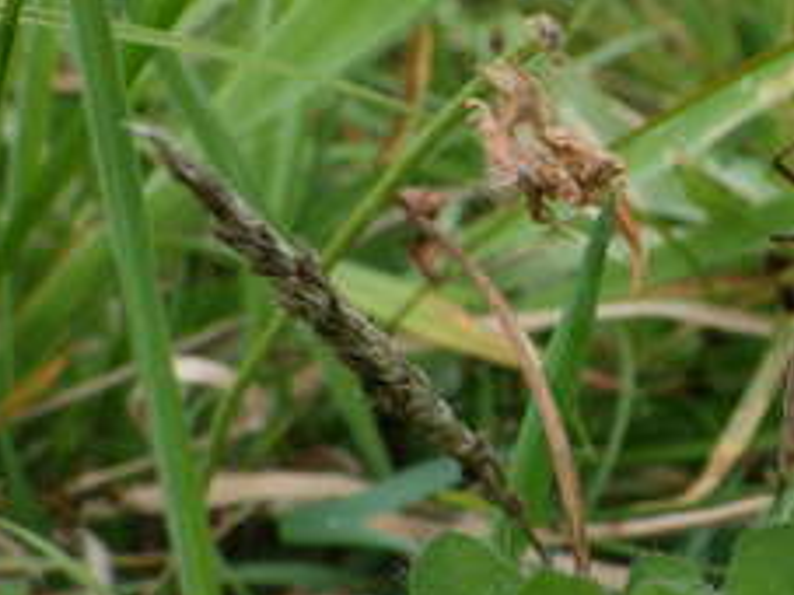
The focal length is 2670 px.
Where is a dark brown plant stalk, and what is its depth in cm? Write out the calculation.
Location: (341, 323)
Endpoints: (145, 127), (543, 554)
Size in pixels = sqrt((543 - 145)^2 + (554 - 127)^2) = 584 px
Actual size ≈ 4.2 cm
Depth = focal length * actual size / size in pixels = 2670 * 4.2 / 584 = 19.2 cm
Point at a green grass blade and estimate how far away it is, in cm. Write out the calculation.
Location: (561, 372)
Endpoints: (526, 502), (606, 208)
Size in pixels = sqrt((606 - 526)^2 + (502 - 208)^2) = 305 px
Actual size ≈ 2.5 cm
Depth = focal length * actual size / size in pixels = 2670 * 2.5 / 305 = 21.9 cm
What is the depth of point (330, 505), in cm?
29.7
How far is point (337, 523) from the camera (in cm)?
29.3
